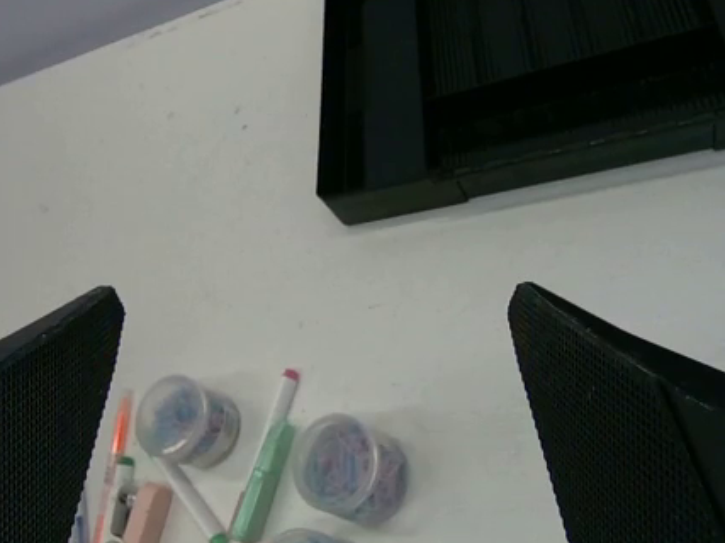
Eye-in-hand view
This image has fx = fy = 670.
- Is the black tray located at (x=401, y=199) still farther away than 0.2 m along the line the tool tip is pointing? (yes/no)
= yes
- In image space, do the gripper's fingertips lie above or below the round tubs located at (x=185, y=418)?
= above
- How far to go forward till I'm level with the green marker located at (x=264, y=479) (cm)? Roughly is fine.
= 7
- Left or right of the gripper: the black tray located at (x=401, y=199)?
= right
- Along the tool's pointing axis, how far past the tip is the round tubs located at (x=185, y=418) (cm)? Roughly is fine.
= 11
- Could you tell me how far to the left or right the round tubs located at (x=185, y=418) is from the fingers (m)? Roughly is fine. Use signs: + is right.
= -0.09
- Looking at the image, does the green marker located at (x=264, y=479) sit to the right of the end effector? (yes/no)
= no
